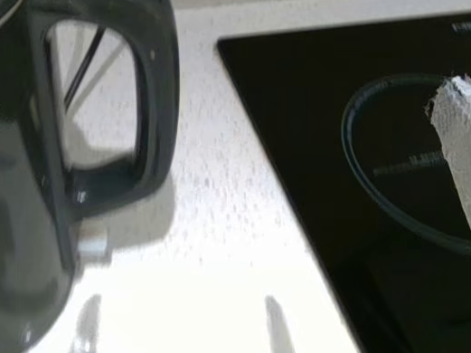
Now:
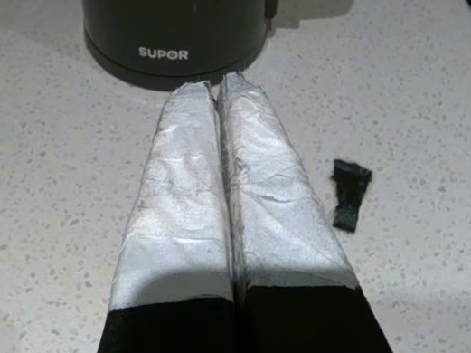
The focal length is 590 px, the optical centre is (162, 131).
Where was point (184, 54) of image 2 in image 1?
out of view
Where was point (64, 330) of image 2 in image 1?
out of view
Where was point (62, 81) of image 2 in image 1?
out of view
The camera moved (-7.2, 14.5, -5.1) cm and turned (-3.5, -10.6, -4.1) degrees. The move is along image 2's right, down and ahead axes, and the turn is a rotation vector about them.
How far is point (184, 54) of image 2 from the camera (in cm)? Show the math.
In image 1: out of view, so can't triangulate
Estimated depth ≈ 39.3 cm
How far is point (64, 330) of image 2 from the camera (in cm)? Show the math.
In image 1: out of view, so can't triangulate
Estimated depth ≈ 31.9 cm
